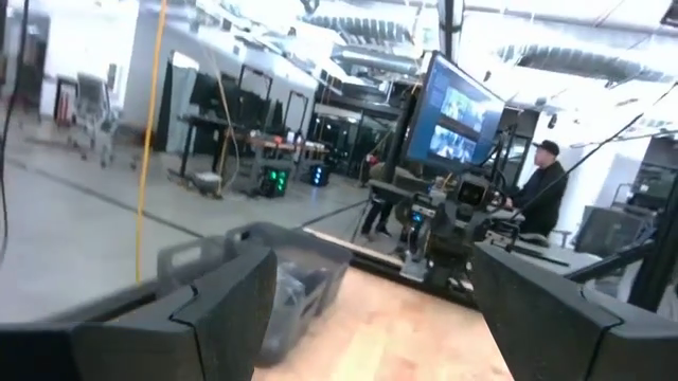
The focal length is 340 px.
1. Is point (569, 85) further back in the scene than point (480, 365)? (yes/no)
Yes.
2. Is point (210, 245) further back in the scene than point (458, 146)? (yes/no)
No.
3. Is point (386, 347) further back in the scene than point (256, 310)? (yes/no)
Yes.
